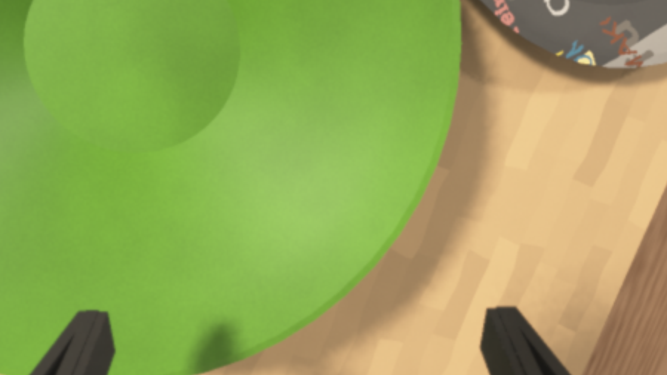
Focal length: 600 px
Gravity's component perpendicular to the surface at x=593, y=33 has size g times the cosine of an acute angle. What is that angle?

29°

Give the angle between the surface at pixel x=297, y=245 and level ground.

46°

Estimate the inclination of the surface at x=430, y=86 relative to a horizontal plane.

54°

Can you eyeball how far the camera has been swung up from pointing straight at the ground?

23°

